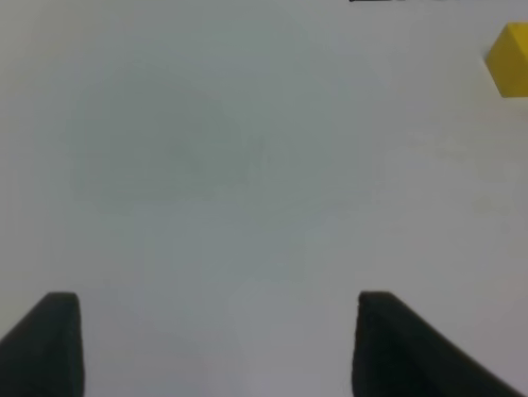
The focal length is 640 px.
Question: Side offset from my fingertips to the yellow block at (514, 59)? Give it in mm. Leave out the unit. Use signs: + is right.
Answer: 221

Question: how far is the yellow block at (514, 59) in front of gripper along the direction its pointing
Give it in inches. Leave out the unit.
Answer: 14.0

